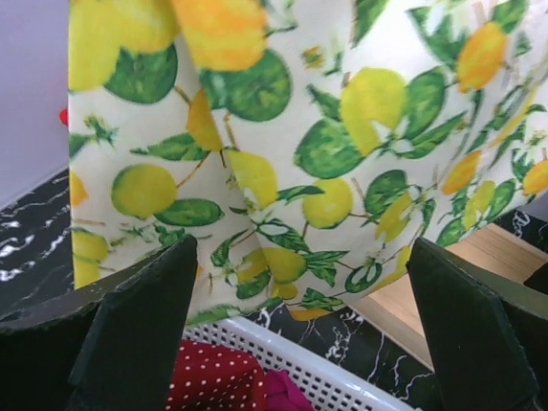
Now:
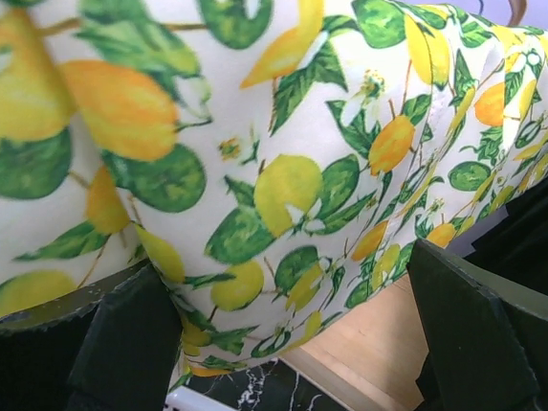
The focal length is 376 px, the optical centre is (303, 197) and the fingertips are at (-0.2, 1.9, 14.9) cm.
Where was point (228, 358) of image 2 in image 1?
[323, 291]
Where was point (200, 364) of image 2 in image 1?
[299, 305]
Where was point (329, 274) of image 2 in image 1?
[419, 205]
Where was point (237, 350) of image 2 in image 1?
[331, 278]
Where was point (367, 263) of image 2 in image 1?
[459, 199]
